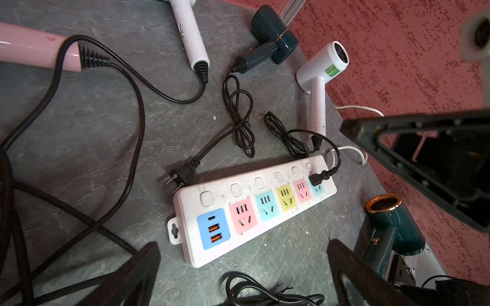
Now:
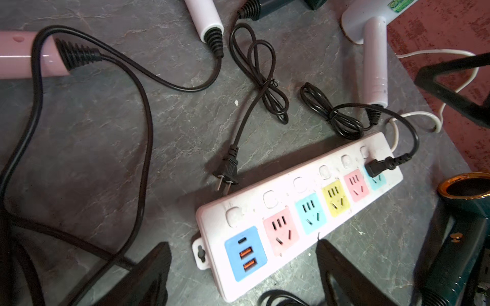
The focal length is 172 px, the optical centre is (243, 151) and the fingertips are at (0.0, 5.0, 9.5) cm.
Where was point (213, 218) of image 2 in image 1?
[189, 196]
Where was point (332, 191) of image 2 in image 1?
[283, 192]
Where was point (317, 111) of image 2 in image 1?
[276, 134]
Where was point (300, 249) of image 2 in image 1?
[257, 232]
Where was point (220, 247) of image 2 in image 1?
[193, 220]
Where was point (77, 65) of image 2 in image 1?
[89, 67]
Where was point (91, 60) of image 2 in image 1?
[102, 64]
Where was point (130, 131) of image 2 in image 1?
[124, 124]
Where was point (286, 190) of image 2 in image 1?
[249, 185]
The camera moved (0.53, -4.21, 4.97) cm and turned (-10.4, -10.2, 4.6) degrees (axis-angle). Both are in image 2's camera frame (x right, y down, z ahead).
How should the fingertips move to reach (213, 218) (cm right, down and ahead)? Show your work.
In image 1: (189, 196)
Lens distortion: small
Corrected for the turn = (189, 196) rotated by (10.4, 10.2, -4.6) degrees = (225, 165)
Parallax in y = 165 - 218 = -53 px
Pixels from centre = 165 - 151 = 14 px
Depth = (focal length × move down - pixels from centre × move ahead) / parallax = (172 × (-4.21) - 14 × 4.97) / (-53) = (-724.12 - 69.58) / (-53) = -793.7 / (-53) = 15.0 cm
Right of the camera ≈ -2.6 cm
Down from the camera ≈ 5.4 cm
Offset = (right, down, depth) - fingertips = (-2.6, 5.4, 15.0) - (0.0, 5.0, 9.5) = (-2.6, 0.4, 5.5) cm
If I closed now, would that point be between the fingertips? no
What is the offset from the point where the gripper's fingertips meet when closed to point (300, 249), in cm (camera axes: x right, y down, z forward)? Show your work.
In image 1: (257, 232)
Lens distortion: small
Corrected for the turn = (257, 232) rotated by (10.4, 10.2, -4.6) degrees = (292, 196)
Parallax in y = 196 - 249 = -53 px
Pixels from centre = 196 - 151 = 45 px
Depth = (focal length × move down - pixels from centre × move ahead) / parallax = (172 × (-4.21) - 45 × 4.97) / (-53) = (-724.12 - 223.65) / (-53) = -947.77 / (-53) = 17.9 cm
Right of the camera ≈ 5.9 cm
Down from the camera ≈ 9.5 cm
Offset = (right, down, depth) - fingertips = (5.9, 9.5, 17.9) - (0.0, 5.0, 9.5) = (5.9, 4.5, 8.4) cm
If I closed now, would that point be between the fingertips? no
